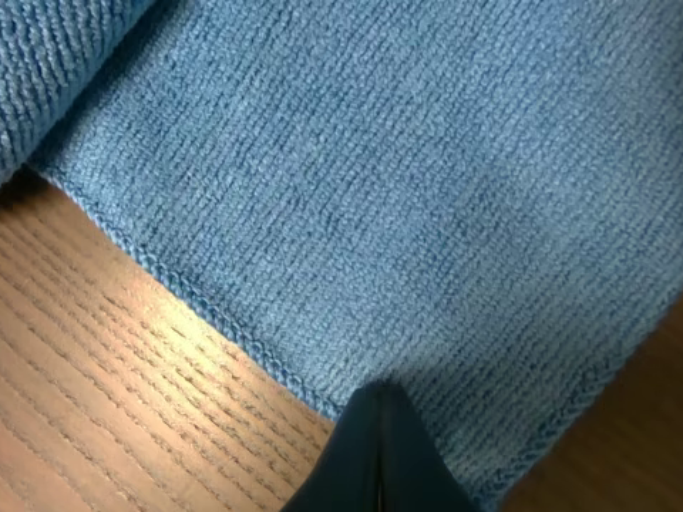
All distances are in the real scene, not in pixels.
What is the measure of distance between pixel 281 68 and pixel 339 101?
14 mm

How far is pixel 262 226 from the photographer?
99 millimetres

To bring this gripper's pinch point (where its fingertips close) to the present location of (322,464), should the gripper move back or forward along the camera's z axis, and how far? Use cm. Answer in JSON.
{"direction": "back", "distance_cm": 2.8}

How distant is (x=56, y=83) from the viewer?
0.09m

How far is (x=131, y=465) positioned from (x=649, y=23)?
0.14 m

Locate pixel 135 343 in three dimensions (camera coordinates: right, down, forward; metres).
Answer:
(-0.047, 0.020, 0.109)

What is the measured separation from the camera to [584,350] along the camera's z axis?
8.8 centimetres

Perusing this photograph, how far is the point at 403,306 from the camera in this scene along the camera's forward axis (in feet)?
0.31

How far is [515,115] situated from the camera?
0.288ft

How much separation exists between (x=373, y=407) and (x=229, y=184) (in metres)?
0.05

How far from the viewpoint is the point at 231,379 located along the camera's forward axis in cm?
10.5

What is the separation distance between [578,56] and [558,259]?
0.129 ft

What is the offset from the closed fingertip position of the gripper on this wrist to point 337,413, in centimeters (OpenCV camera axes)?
(-0.7, -0.1, 0.4)

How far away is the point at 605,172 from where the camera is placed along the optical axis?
0.09 meters

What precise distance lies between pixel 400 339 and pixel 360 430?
2.4 centimetres

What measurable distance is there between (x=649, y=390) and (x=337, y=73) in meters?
0.09

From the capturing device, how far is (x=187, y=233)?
0.337 feet

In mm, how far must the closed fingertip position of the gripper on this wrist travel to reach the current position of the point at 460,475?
22

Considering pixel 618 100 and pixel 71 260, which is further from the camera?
pixel 71 260

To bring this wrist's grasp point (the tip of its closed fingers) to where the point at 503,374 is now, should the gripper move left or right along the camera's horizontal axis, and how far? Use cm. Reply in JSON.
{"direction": "right", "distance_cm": 2.6}

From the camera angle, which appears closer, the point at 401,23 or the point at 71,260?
the point at 401,23

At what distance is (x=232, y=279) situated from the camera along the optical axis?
101mm

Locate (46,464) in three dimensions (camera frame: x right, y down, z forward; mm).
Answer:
(-72, 51, 117)

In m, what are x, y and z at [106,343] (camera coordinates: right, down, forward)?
(-0.054, 0.020, 0.111)
